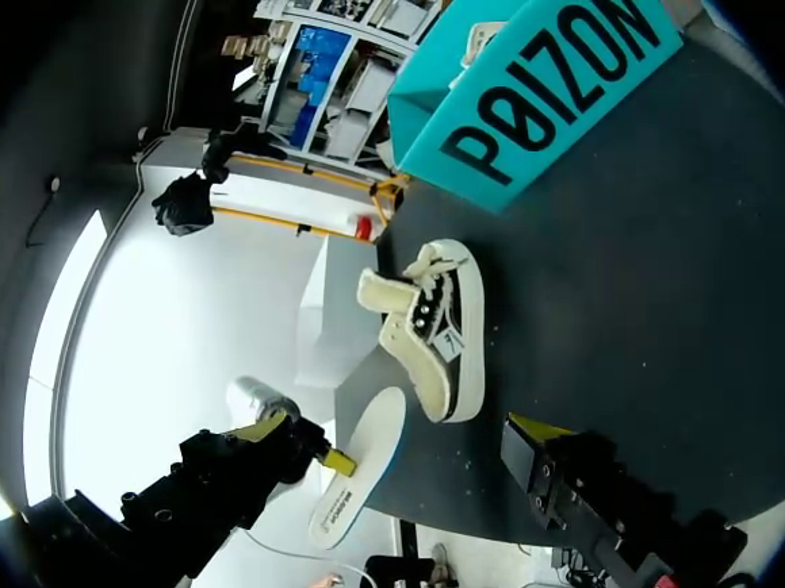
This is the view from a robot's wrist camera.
Side to side, the width of the shoe is about 5.1 inches.
The range from the camera to the insole is 12.5 inches.
The longest visible dimension of the shoe is 8.3 inches.
